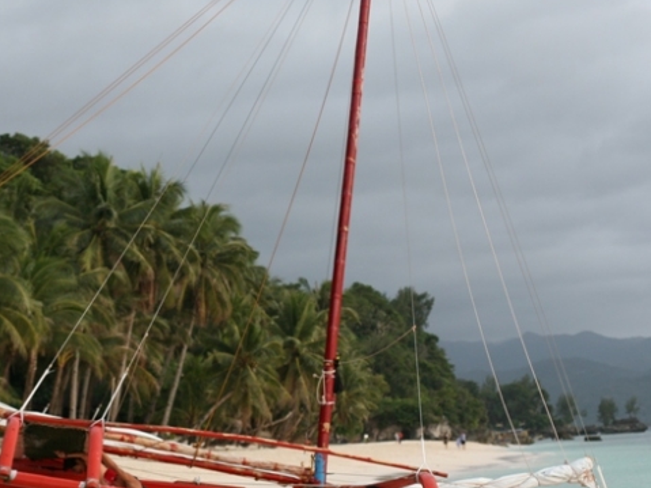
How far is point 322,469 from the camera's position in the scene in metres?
13.2

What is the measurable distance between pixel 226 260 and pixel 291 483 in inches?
1350

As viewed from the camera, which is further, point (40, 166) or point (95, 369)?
point (40, 166)

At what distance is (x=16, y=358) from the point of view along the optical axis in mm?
41871

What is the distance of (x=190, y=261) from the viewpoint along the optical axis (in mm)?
42858

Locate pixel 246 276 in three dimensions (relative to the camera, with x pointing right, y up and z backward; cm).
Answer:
(-345, -143, -5020)

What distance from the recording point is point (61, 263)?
120 ft

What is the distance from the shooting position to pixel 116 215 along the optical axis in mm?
41418

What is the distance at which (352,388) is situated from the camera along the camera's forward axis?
60.7 meters

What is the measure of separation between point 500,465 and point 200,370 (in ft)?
61.7

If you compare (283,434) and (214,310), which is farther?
(283,434)

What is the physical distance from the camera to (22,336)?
31.4m

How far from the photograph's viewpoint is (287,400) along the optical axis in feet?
180

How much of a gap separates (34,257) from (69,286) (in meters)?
3.99

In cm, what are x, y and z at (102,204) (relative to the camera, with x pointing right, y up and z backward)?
(-815, 145, -4155)

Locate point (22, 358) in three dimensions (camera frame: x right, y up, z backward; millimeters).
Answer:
(-11202, -4238, -41650)

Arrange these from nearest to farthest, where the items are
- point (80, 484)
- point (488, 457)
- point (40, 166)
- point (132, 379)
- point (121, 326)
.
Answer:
point (80, 484)
point (132, 379)
point (121, 326)
point (40, 166)
point (488, 457)

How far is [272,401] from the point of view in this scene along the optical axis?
175ft

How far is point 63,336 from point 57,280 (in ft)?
5.97

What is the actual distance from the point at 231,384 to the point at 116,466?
3600 cm

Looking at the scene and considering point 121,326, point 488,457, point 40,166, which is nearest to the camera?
point 121,326

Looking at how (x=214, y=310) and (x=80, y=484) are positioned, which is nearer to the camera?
(x=80, y=484)

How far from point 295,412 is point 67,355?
76.6 feet
